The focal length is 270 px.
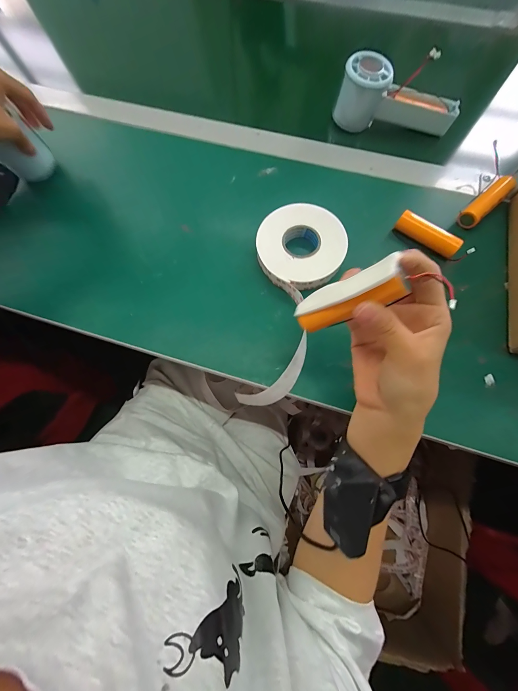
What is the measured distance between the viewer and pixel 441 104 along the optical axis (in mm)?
355

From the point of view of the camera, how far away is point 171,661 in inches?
5.98

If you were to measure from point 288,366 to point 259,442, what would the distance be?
0.233 meters

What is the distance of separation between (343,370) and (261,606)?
0.208 m

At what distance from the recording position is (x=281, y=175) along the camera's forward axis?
0.371 meters

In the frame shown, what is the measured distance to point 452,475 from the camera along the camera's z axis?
629mm

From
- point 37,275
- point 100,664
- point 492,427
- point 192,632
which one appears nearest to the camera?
point 100,664

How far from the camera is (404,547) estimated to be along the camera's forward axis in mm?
622

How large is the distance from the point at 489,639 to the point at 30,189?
151.7 centimetres

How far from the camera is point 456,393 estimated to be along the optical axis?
28.7 cm

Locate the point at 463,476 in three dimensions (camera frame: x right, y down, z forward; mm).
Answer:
(455, 291, 611)

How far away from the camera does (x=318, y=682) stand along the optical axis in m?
0.172

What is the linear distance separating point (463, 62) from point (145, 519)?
2.989 ft

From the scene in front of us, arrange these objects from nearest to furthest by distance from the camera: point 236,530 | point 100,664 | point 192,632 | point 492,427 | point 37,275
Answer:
1. point 100,664
2. point 192,632
3. point 492,427
4. point 236,530
5. point 37,275

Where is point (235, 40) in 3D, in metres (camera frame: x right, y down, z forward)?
(-0.067, -0.867, 0.782)

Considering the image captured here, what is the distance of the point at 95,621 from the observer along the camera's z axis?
15.4 cm

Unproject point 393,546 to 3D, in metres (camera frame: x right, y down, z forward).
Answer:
(0.309, 0.462, 0.630)

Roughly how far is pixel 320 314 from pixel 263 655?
0.231 metres

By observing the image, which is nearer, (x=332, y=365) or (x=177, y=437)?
(x=332, y=365)

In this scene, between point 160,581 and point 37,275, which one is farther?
point 37,275

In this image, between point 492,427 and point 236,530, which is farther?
point 236,530

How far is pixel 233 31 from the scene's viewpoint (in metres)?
0.752

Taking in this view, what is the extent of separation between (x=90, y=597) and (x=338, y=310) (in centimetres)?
22.8
